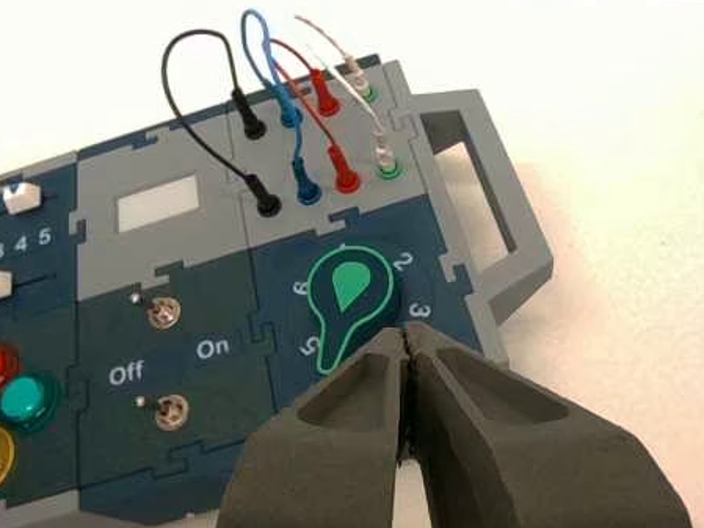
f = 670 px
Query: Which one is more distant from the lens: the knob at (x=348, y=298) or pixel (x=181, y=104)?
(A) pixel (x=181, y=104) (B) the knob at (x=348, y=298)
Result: A
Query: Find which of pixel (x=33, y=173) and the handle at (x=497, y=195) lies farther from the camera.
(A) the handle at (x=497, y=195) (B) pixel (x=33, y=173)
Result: B
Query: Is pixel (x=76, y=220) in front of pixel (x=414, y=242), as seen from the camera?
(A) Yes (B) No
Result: B
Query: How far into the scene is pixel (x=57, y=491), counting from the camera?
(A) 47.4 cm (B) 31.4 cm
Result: B
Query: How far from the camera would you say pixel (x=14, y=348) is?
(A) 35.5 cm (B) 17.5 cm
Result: A
